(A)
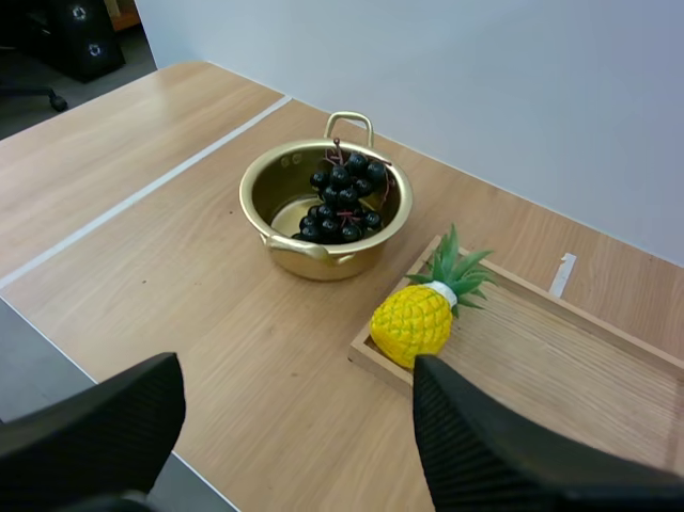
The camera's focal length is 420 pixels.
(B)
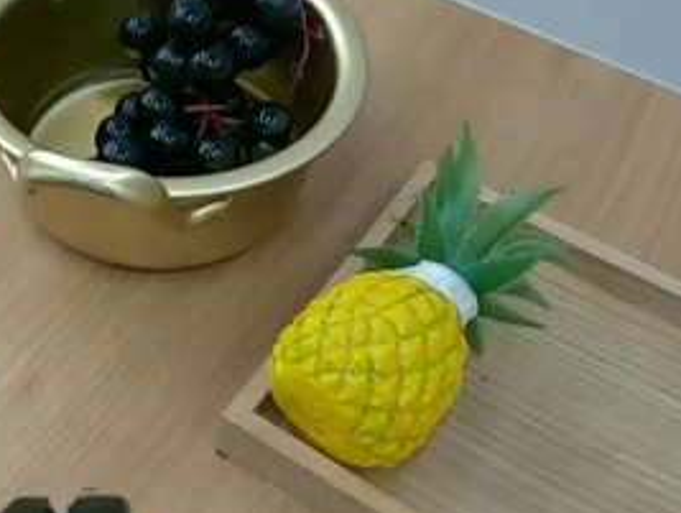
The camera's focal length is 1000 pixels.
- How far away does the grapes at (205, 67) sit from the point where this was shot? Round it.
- 41 cm
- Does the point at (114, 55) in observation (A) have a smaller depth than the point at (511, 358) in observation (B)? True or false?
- False
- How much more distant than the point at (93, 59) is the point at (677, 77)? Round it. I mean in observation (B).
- 7 cm
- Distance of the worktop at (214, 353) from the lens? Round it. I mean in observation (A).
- 36 cm
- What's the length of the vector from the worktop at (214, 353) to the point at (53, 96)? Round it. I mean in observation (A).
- 194 cm
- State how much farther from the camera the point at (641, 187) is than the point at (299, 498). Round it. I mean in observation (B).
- 14 cm
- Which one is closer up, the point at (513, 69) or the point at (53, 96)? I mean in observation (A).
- The point at (513, 69)
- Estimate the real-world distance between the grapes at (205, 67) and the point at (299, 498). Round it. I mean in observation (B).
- 18 cm
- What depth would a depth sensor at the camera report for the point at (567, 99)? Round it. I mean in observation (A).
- 42 cm
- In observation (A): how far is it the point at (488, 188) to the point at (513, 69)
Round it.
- 15 cm
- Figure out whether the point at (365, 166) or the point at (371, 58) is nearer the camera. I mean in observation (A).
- The point at (365, 166)
